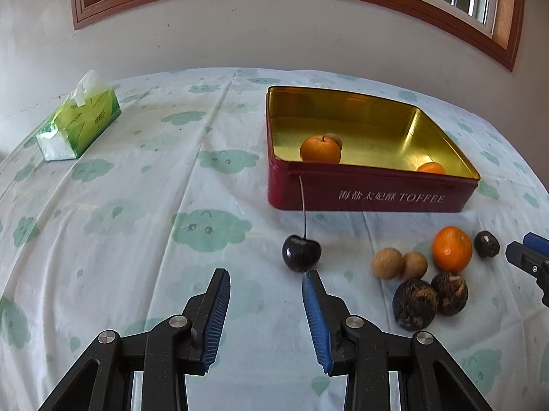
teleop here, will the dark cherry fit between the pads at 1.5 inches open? yes
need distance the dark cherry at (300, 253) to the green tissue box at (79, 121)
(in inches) roughly 13.6 inches
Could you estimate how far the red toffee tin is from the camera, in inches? roughly 7.7 inches
